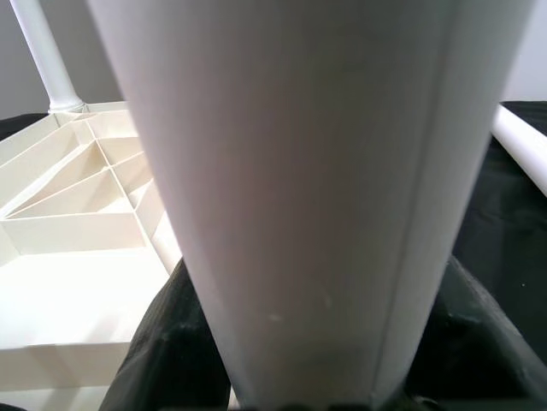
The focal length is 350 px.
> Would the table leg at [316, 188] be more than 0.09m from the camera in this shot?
No.
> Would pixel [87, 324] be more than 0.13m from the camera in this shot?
Yes.
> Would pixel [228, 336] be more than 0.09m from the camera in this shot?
No.
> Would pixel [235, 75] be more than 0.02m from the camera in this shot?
Yes.
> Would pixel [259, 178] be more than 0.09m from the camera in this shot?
No.
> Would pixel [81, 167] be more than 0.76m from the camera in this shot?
No.
